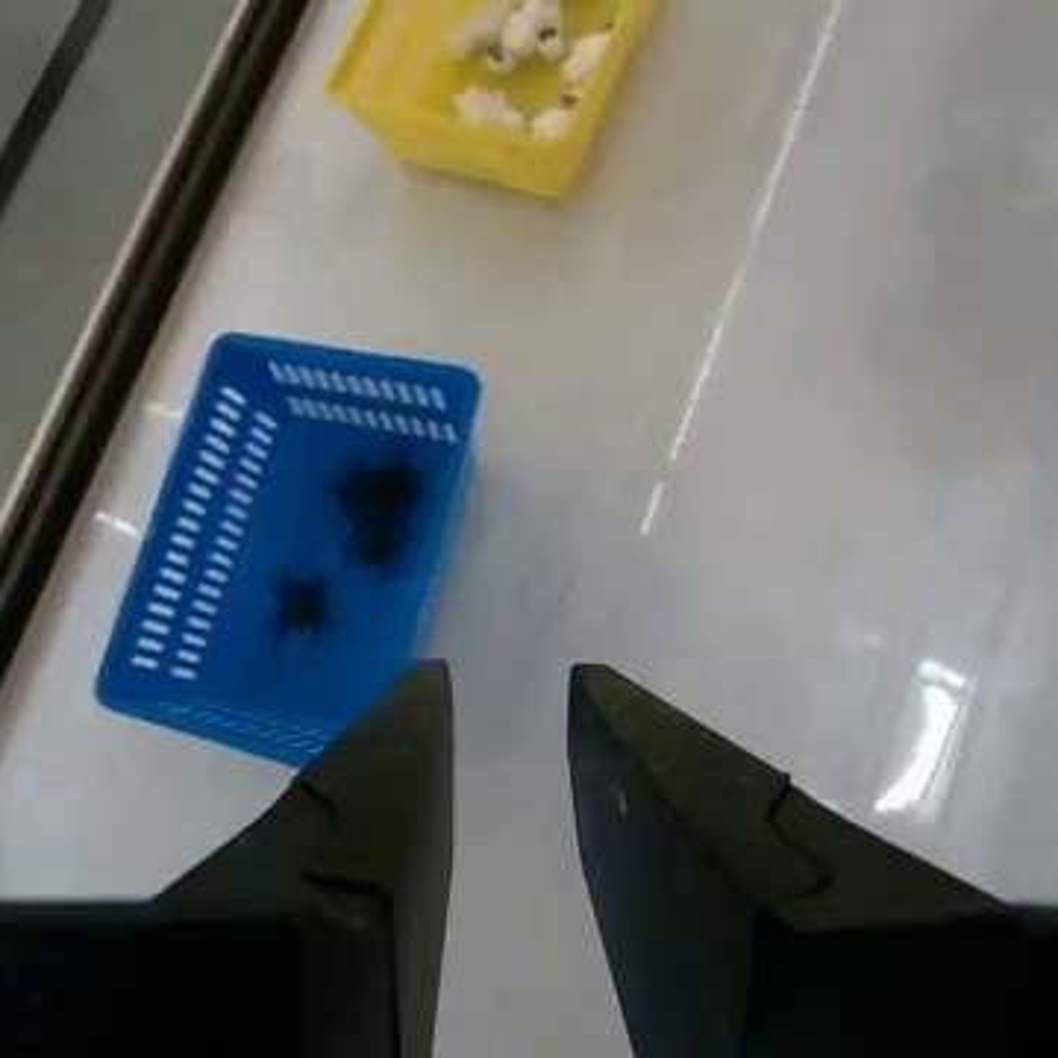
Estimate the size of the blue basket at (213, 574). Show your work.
Physical size ≈ 15.3 cm
Edges: (229, 749), (357, 351)
Apparent size = sqrt((357 - 229)^2 + (749 - 351)^2) = 418 px
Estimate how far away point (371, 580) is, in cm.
39.1
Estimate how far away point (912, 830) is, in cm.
32.2
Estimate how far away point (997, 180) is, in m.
0.37
